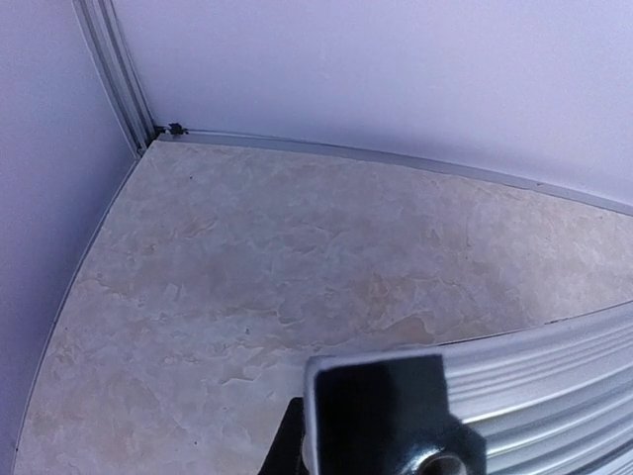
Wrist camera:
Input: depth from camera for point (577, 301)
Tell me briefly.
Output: Point (577, 301) appears at a camera distance of 29.1 cm.
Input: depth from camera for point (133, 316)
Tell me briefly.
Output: Point (133, 316) appears at a camera distance of 28.4 cm.
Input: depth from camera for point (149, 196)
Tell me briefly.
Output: Point (149, 196) appears at a camera distance of 36.1 cm.
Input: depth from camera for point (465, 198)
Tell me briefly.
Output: Point (465, 198) appears at a camera distance of 36.2 cm.
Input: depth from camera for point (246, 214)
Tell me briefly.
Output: Point (246, 214) appears at a camera distance of 34.7 cm.
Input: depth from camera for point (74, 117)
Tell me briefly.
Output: Point (74, 117) appears at a camera distance of 31.2 cm.
